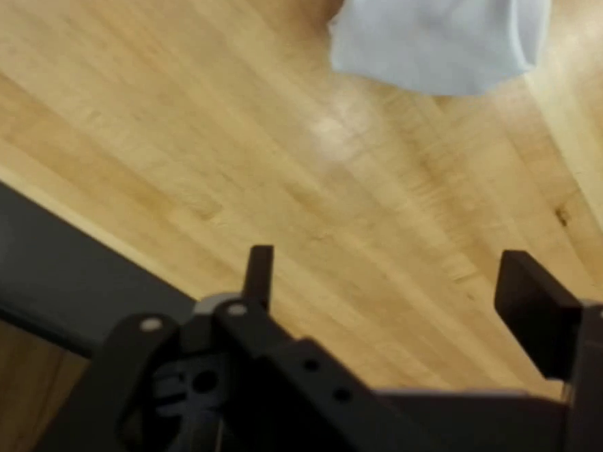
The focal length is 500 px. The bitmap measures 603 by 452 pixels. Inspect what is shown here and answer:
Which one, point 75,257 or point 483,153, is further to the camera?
point 75,257

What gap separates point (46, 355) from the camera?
2.231m

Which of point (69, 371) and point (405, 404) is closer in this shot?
point (405, 404)

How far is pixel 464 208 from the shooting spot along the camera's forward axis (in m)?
0.420

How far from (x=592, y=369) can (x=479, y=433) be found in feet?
0.088

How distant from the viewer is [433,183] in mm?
398

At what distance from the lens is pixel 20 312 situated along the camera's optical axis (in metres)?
2.180

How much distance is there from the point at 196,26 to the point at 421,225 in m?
0.249

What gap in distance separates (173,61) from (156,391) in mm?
258

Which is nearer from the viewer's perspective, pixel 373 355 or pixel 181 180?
pixel 181 180

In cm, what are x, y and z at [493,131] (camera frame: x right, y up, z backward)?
(13.7, 6.8, -35.7)

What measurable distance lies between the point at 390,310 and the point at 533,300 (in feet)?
1.352

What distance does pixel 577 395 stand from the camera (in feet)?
0.285

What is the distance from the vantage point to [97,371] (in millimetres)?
95

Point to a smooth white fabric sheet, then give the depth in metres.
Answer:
(439, 36), 0.248 metres

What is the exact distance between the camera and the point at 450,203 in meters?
0.416

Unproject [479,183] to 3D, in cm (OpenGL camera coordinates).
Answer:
(14.1, 3.4, -39.7)

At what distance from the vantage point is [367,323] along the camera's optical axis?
1.868ft
